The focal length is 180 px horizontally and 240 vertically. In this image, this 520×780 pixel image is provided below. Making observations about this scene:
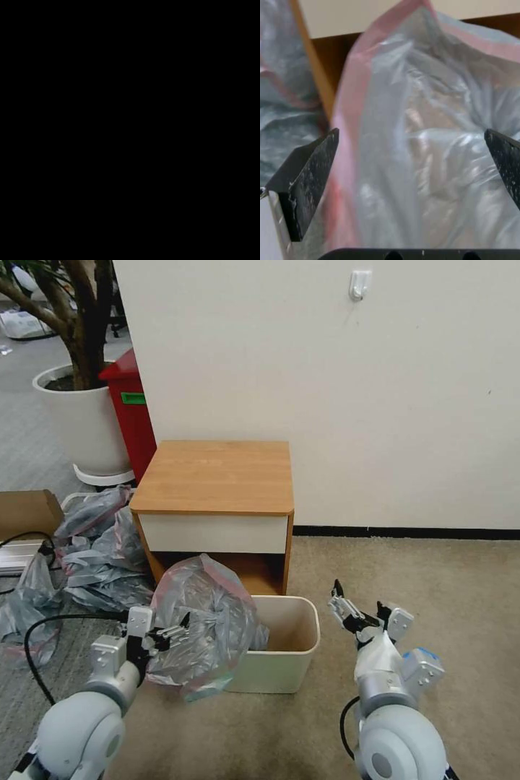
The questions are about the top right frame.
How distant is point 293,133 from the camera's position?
0.378 meters

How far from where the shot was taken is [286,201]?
0.245 feet

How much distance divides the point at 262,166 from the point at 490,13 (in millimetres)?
482

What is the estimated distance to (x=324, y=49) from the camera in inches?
13.17

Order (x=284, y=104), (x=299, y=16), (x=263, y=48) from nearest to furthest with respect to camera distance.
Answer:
(x=299, y=16), (x=263, y=48), (x=284, y=104)

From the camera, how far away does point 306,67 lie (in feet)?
1.279

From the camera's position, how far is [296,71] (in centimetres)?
37.2

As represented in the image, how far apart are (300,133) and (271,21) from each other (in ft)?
0.552

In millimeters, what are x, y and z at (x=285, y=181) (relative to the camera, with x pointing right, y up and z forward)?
(-47, -17, 79)

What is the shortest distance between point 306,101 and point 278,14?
13.6cm

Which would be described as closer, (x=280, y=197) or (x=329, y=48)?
(x=280, y=197)

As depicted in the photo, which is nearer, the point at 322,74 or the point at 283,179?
the point at 283,179

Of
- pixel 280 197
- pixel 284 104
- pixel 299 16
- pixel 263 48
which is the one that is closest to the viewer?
pixel 280 197

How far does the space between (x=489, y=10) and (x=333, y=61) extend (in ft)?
1.001

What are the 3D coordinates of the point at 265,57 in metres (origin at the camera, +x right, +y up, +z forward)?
(-0.212, 0.093, 0.304)

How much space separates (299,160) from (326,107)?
272 mm

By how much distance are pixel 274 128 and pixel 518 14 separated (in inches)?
19.14

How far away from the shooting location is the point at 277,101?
1.158ft

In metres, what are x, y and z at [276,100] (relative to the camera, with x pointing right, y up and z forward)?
(-0.223, 0.043, 0.351)

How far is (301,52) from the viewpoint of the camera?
387mm

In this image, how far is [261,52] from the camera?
0.298 metres

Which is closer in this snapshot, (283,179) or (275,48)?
(283,179)

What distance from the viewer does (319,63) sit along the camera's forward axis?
0.303m
